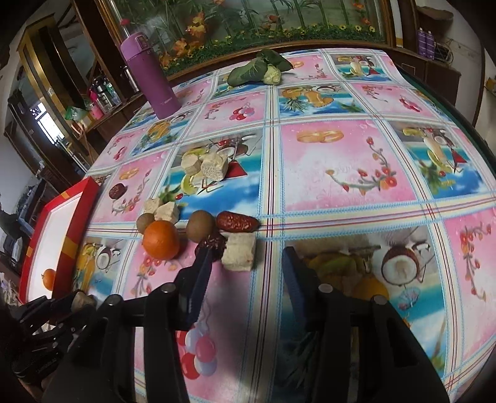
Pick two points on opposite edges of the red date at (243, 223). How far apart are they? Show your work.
Actual size ≈ 3.3 cm
Edges: (216, 220), (260, 226)
Apparent size = √((260 - 216)² + (226 - 220)²) = 44 px
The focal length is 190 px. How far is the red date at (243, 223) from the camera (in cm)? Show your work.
Depth = focal length · actual size / apparent size = 190 · 3.3 / 44 = 14.2 cm
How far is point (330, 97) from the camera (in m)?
0.245
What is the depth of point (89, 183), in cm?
25.1
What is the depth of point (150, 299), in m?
0.067
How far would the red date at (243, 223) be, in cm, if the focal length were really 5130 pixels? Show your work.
Depth = focal length · actual size / apparent size = 5130 · 3.3 / 44 = 384.8 cm
